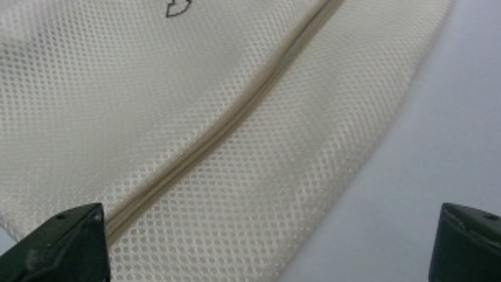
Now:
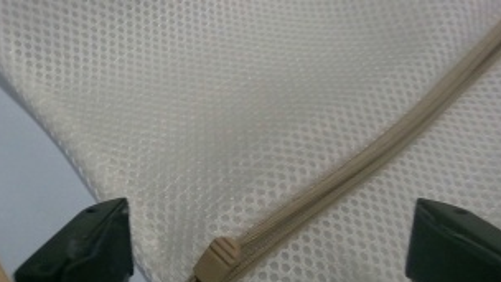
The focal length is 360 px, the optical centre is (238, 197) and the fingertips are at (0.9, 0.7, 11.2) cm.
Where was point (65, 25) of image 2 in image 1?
out of view
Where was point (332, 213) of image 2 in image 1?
[177, 186]
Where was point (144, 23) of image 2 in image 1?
[26, 88]
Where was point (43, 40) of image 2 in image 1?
out of view
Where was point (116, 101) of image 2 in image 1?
[9, 149]
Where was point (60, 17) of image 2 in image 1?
out of view
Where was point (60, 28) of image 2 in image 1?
out of view
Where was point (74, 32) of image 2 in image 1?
out of view
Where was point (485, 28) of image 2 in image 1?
[280, 42]
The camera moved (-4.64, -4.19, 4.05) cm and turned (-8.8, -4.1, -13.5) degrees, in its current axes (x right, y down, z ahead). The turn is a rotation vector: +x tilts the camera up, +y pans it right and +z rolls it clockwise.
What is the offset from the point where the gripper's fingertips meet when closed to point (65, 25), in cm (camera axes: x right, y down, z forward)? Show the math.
In image 1: out of view, so can't triangulate
Depth by eye: about 16.0 cm
Right of the camera = (x - centre x) * depth / focal length = (65 - 238) * 16.0 / 360 = -7.7 cm
Down from the camera = (y - centre y) * depth / focal length = (25 - 197) * 16.0 / 360 = -7.6 cm
From the fingertips = (right, down, depth) - fingertips = (-7.7, -7.6, 16.0) - (0.9, 0.7, 11.2) = (-8.6, -8.3, 4.8) cm
Between the fingers? no
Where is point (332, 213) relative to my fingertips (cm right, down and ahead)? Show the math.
In image 1: (177, 186)
Lens distortion: small
With the camera's turn undone = (177, 186) rotated by (8.8, 4.1, 13.5) degrees = (213, 120)
Shift in x = 213 - 332 = -119 px
Pixels from centre = 213 - 238 = -25 px
Depth = (focal length * move right - pixels from centre * move ahead) / shift = (360 * (-4.64) - (-25) * 4.05) / (-119) = (-1670.4 - (-101.25)) / (-119) = -1569.15 / (-119) = 13.2 cm
Right of the camera = (x - centre x) * depth / focal length = (332 - 238) * 13.2 / 360 = 3.4 cm
Down from the camera = (y - centre y) * depth / focal length = (213 - 197) * 13.2 / 360 = 0.6 cm
From the fingertips = (right, down, depth) - fingertips = (3.4, 0.6, 13.2) - (0.9, 0.7, 11.2) = (2.5, -0.1, 2.0) cm
Between the fingers? no
